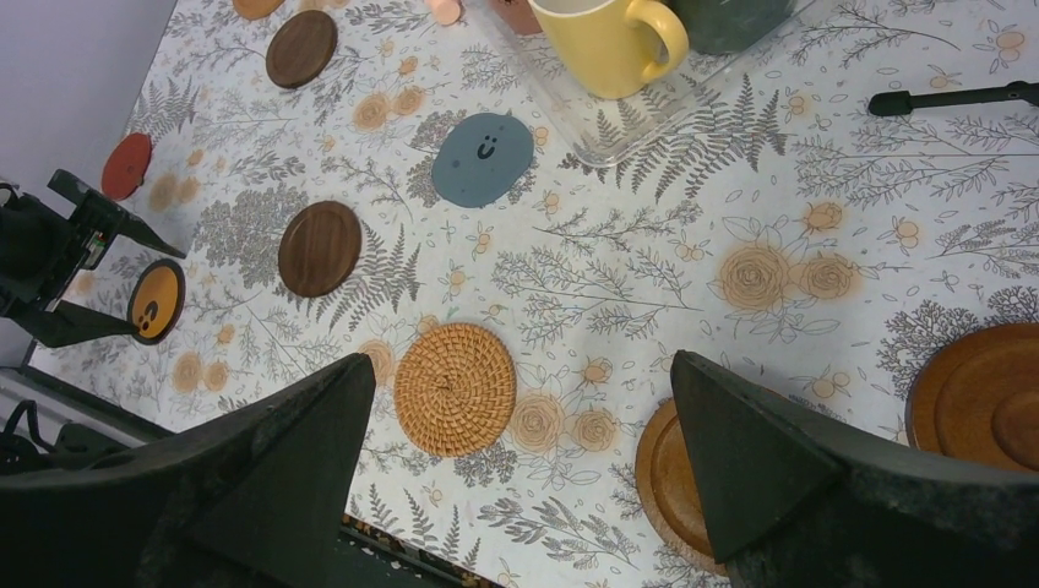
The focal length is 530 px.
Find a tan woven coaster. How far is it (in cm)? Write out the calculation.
Location: (456, 373)
Opposite edges: (455, 324), (455, 456)
Span in the image = 456 - 324 = 132 px
Actual span ≈ 9.6 cm
Depth = focal length · actual span / span in the image = 530 · 9.6 / 132 = 38.5 cm
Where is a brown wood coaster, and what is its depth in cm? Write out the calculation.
Location: (319, 251)
Opposite edges: (297, 293), (341, 205)
Span in the image = √((341 - 297)² + (293 - 205)²) = 98 px
Actual span ≈ 8.7 cm
Depth = focal length · actual span / span in the image = 530 · 8.7 / 98 = 47.1 cm
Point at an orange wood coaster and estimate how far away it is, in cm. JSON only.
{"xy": [665, 483], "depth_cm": 32.0}
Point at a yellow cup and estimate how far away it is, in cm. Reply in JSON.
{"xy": [604, 33], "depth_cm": 32.2}
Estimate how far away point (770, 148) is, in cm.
35.1
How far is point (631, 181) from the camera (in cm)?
38.1
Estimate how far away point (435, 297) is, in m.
0.42
